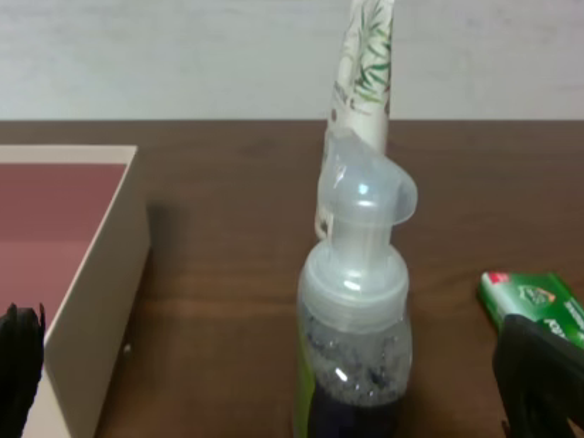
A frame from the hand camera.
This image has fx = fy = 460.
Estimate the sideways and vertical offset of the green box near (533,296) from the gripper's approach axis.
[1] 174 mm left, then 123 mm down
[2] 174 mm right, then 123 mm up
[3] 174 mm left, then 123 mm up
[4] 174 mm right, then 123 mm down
4
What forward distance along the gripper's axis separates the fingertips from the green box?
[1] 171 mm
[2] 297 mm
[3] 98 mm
1
